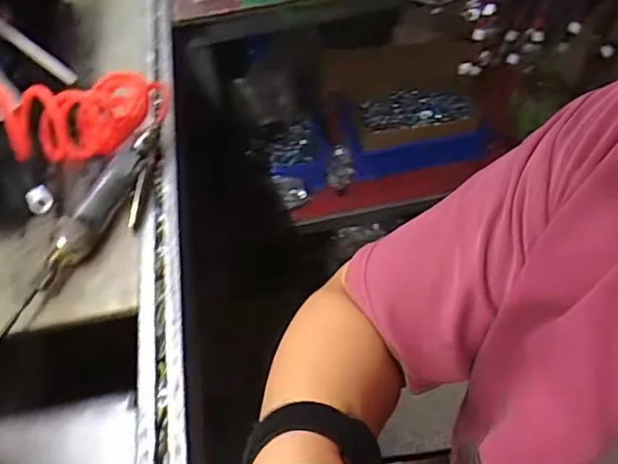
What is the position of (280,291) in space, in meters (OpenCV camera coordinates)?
(-0.073, 0.153, 1.485)

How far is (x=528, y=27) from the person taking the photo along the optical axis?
0.870 metres

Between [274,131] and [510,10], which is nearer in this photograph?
[510,10]

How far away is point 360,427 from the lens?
0.270 meters

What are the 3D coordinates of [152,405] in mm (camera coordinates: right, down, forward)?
(-133, 147, 483)

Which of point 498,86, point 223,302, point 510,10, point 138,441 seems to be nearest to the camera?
point 138,441

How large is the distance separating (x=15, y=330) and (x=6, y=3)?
0.556 meters

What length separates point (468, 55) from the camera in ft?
4.124

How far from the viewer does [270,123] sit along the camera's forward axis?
1266 millimetres

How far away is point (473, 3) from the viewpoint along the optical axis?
33.23 inches

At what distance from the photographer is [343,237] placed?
1265 mm

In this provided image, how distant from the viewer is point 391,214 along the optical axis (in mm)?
1226

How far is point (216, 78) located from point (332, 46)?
0.336 m

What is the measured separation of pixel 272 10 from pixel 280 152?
44.9cm

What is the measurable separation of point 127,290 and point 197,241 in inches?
30.58

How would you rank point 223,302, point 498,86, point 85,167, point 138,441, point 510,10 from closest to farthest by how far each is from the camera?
point 138,441 → point 85,167 → point 510,10 → point 498,86 → point 223,302

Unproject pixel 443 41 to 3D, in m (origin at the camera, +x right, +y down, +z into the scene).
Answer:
(0.289, -0.411, 1.250)

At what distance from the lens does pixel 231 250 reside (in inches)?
54.01

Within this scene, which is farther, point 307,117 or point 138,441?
point 307,117

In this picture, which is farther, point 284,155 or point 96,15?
point 284,155

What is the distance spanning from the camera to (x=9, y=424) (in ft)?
1.573

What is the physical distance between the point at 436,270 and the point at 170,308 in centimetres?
33.0

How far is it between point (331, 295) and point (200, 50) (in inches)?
25.15
